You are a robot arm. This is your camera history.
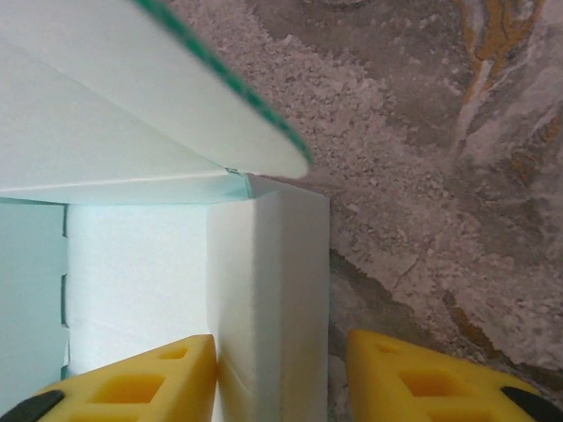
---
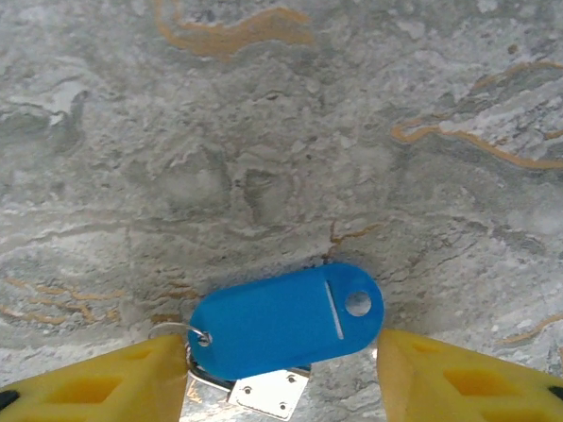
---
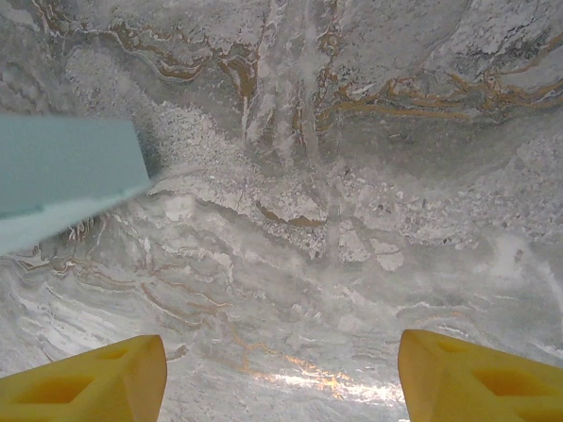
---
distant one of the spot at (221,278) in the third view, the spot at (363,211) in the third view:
The spot at (221,278) in the third view.
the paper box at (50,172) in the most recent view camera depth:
159 millimetres.
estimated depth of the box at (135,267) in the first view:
154 millimetres.
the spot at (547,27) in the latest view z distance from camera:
136 millimetres.
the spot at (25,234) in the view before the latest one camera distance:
91 millimetres.
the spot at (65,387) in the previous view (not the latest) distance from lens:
68 millimetres.
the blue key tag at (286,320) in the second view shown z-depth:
92 millimetres.
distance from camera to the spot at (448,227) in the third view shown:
154 millimetres.
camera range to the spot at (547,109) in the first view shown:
81 millimetres.
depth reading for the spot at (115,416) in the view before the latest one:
58 millimetres.
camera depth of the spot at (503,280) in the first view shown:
85 millimetres.
